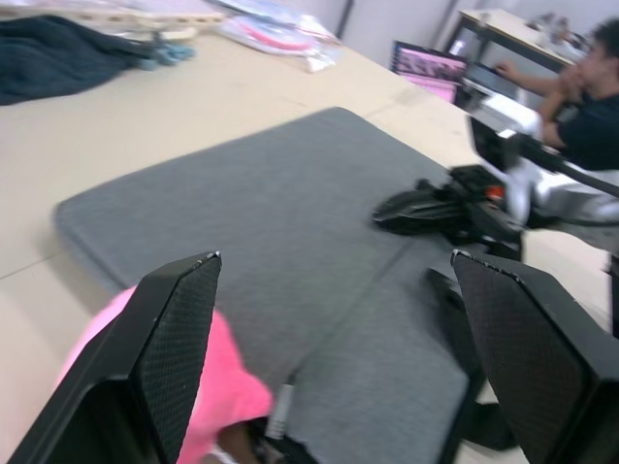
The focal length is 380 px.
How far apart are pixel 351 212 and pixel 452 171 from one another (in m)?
0.09

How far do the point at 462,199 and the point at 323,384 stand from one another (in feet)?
0.63

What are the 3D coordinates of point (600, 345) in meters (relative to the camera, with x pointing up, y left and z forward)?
(-0.018, -0.046, 0.060)

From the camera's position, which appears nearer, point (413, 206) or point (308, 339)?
point (308, 339)

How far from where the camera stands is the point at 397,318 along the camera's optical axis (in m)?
0.25

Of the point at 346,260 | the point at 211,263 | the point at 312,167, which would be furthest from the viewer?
the point at 312,167

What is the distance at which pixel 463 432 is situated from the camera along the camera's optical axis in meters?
0.21

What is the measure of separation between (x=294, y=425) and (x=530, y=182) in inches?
10.20

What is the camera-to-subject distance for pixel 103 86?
1.524 feet

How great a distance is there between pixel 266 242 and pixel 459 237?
16.8 centimetres

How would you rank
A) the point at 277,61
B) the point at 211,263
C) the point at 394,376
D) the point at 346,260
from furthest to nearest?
the point at 277,61, the point at 346,260, the point at 394,376, the point at 211,263

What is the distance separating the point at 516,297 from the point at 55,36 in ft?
1.69

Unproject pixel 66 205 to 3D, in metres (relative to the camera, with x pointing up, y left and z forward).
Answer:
(0.019, 0.172, 0.267)

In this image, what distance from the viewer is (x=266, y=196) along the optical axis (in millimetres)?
320

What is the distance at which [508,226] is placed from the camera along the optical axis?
28.6cm

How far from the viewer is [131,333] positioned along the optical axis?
62 mm

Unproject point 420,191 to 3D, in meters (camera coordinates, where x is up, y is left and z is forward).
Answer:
(0.035, -0.096, 0.329)

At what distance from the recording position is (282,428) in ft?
0.62

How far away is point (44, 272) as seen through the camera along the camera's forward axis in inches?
10.24

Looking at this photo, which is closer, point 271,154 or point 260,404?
point 260,404

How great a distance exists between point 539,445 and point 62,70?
51.7 cm

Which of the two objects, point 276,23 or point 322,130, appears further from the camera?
point 276,23

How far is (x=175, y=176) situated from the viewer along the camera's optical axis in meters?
0.32
